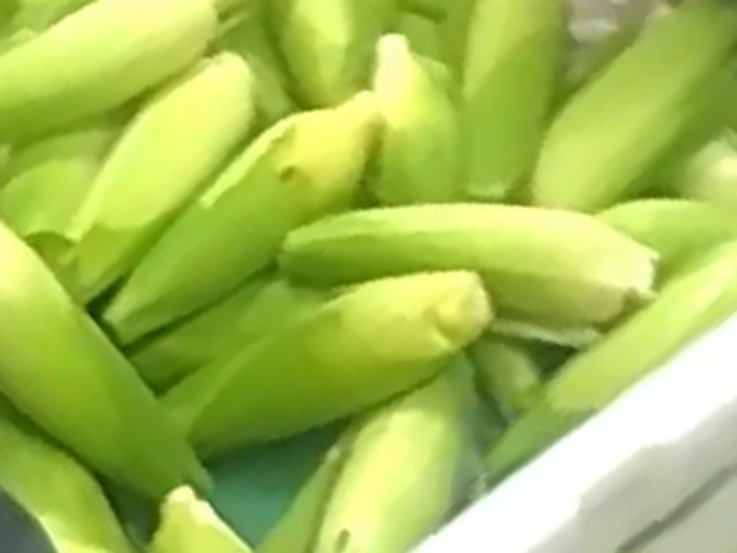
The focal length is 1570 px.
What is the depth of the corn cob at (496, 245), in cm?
96.7
